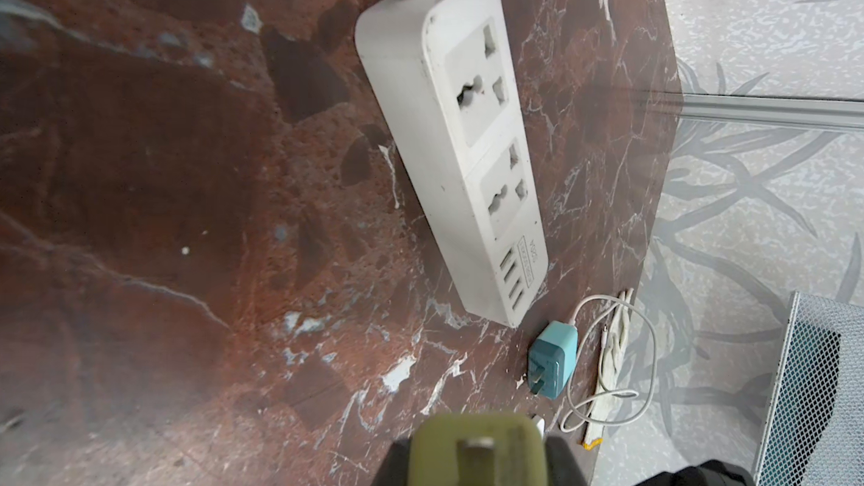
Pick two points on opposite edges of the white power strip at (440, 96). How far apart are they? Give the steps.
Physical size ≈ 5.8 cm
Endpoints: (381, 108), (516, 83)
Size in the image = √((516 − 381)² + (108 − 83)²) = 137 px
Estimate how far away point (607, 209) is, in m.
0.44
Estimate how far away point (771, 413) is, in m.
0.54
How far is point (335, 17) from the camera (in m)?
0.13
